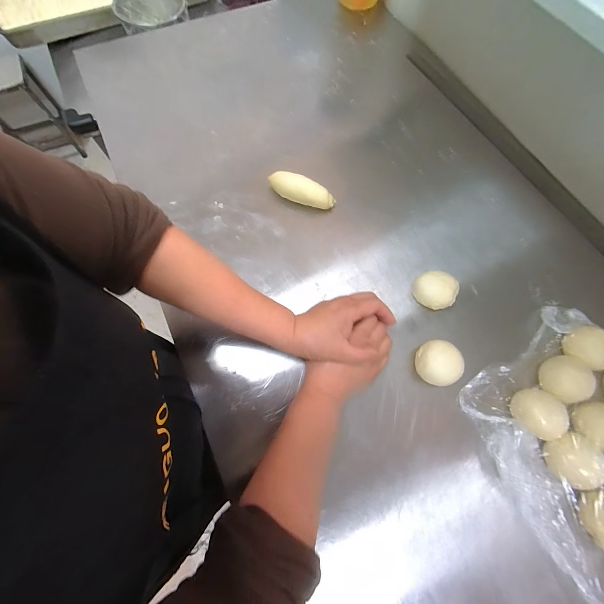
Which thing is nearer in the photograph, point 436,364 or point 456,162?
point 436,364

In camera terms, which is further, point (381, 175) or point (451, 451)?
point (381, 175)

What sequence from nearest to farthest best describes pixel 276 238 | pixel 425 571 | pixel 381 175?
pixel 425 571 → pixel 276 238 → pixel 381 175

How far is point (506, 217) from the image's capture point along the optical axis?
1.556 feet

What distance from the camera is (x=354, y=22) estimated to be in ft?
2.073

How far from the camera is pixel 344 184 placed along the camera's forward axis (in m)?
0.499

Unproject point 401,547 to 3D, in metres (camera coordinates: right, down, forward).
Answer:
(0.113, 0.277, 0.314)

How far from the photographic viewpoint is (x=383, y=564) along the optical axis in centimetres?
30.8

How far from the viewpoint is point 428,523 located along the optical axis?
321mm

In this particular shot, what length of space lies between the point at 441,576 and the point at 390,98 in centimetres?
75.5

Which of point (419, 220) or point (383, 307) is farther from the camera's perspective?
point (419, 220)

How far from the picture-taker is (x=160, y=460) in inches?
7.84

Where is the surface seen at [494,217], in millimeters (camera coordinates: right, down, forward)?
(324, -141, 468)

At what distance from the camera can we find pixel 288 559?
206 mm

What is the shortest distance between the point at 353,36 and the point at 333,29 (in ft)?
0.168

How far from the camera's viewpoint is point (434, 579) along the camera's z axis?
0.995 feet

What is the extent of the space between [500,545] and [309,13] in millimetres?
1027

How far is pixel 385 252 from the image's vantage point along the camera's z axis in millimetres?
450

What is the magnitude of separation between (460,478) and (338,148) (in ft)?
1.813

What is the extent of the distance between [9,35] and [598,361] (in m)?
1.425

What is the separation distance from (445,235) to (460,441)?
0.306 metres

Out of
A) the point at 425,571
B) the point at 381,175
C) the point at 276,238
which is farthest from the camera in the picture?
the point at 381,175

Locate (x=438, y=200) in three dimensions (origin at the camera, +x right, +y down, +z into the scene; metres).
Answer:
(0.237, -0.176, 0.483)
